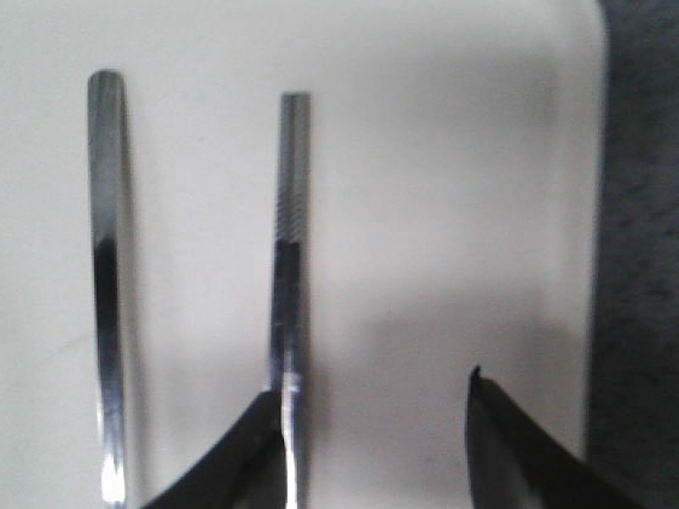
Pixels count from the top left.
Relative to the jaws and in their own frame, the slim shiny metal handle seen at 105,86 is 0.077 m to the left, 0.059 m up and 0.077 m forward.
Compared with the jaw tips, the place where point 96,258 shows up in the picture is higher.
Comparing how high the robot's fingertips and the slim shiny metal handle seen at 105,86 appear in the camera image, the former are lower.
